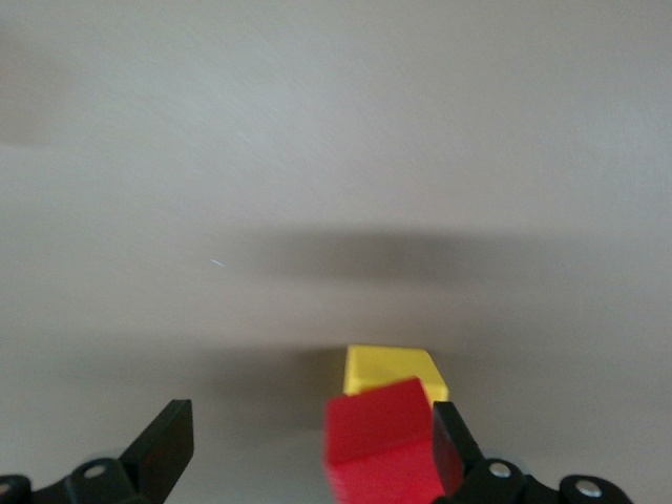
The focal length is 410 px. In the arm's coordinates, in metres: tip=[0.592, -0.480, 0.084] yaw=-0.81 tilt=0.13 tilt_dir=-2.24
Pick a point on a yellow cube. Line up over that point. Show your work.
Yellow cube: at (372, 366)
Spot straight below the gripper: (320, 323)
Offset right in the image ≈ 0.030 m
Offset up in the image ≈ -0.016 m
Image right, in the arm's axes = (cos(yaw), sin(yaw)) = (cos(-0.81), sin(-0.81)) = (0.689, -0.724)
Image up, in the arm's axes = (-sin(yaw), cos(yaw)) = (0.724, 0.689)
Move = offset right × image right + offset up × image up = 0.030 × (0.689, -0.724) + (-0.016) × (0.724, 0.689) = (0.009, -0.033) m
New position = tip + move = (0.592, -0.480) + (0.009, -0.033) = (0.601, -0.513) m
Length of the move = √(0.009² + (-0.033)²) = 0.034 m
Lined up before the move (within 0.02 m)? 0.034 ≥ 0.02, so no
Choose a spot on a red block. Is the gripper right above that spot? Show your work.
Red block: at (379, 462)
Spot straight below the gripper: (320, 323)
Offset right in the image ≈ 0.028 m
Offset up in the image ≈ -0.026 m
Image right, in the arm's axes = (cos(yaw), sin(yaw)) = (cos(-0.81), sin(-0.81)) = (0.689, -0.724)
Image up, in the arm's axes = (-sin(yaw), cos(yaw)) = (0.724, 0.689)
Move = offset right × image right + offset up × image up = 0.028 × (0.689, -0.724) + (-0.026) × (0.724, 0.689) = (0.000, -0.038) m
New position = tip + move = (0.592, -0.480) + (0.000, -0.038) = (0.592, -0.518) m
Length of the move = √(0.000² + (-0.038)²) = 0.038 m
Lined up (within 0.02 m)? 0.038 ≥ 0.02, so no
